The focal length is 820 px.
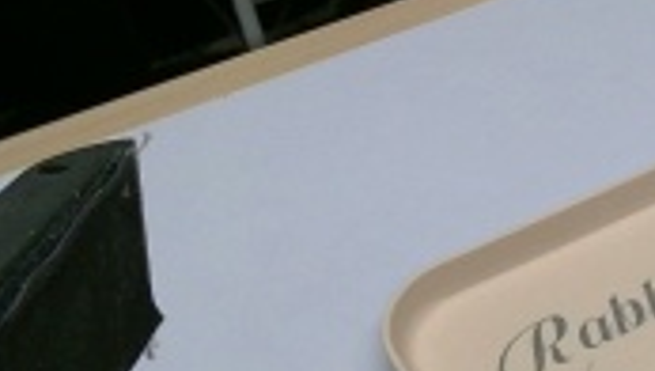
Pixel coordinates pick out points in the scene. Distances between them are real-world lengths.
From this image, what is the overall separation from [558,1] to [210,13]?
1.618 metres

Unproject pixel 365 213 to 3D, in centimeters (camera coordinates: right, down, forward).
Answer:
(1.7, 1.2, 35.6)

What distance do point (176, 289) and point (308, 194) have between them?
0.244 ft

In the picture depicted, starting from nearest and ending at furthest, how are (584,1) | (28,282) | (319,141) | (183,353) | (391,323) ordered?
(28,282)
(391,323)
(183,353)
(319,141)
(584,1)

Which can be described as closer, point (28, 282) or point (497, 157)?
point (28, 282)

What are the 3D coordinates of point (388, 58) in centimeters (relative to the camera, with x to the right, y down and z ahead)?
(3.6, -7.4, 48.0)

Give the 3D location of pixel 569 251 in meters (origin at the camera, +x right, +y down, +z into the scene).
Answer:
(0.090, 0.025, 0.299)

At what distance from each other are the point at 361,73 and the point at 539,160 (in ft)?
0.478

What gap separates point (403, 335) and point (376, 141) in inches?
5.60

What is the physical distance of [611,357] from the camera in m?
0.253

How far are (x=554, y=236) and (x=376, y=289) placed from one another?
2.76 inches

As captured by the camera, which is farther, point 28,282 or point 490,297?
point 490,297

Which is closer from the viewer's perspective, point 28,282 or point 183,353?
point 28,282

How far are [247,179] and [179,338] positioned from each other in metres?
0.105

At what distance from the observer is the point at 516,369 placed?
26.1 centimetres

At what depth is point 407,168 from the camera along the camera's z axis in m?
0.378

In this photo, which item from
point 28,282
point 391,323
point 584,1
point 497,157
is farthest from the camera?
point 584,1

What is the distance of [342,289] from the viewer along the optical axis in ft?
1.045

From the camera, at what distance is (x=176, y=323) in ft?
1.075

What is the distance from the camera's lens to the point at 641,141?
347 millimetres

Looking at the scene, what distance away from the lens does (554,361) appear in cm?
25.9

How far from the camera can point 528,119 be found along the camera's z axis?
38.6cm

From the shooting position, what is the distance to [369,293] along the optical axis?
0.312 meters
